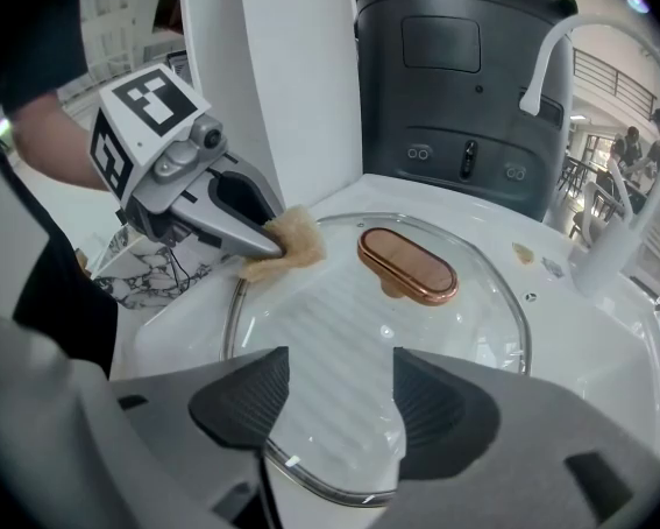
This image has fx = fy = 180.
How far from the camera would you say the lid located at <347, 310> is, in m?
0.194 meters

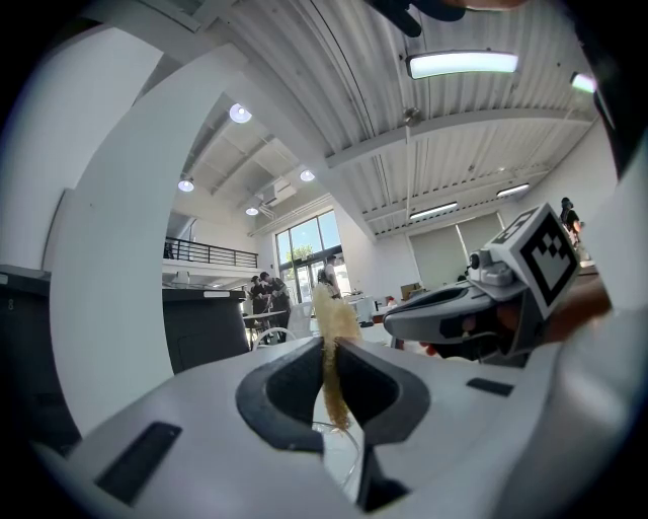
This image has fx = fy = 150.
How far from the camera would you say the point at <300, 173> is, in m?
4.809 meters

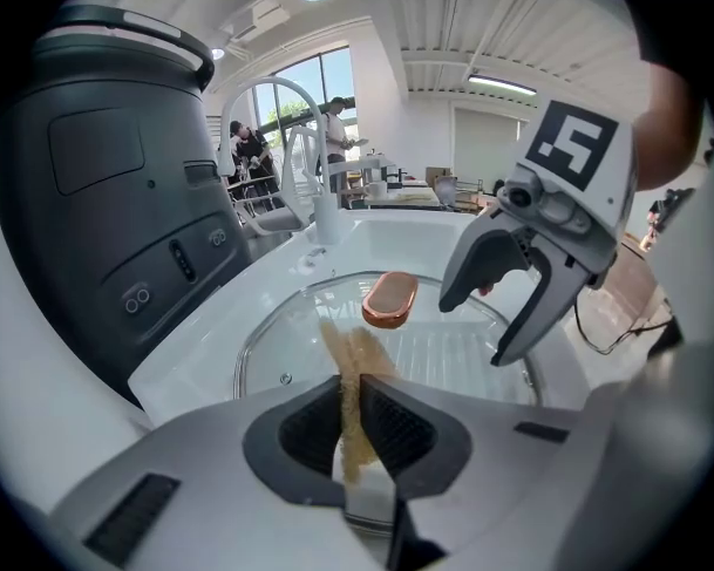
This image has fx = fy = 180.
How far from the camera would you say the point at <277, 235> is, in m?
1.057 meters

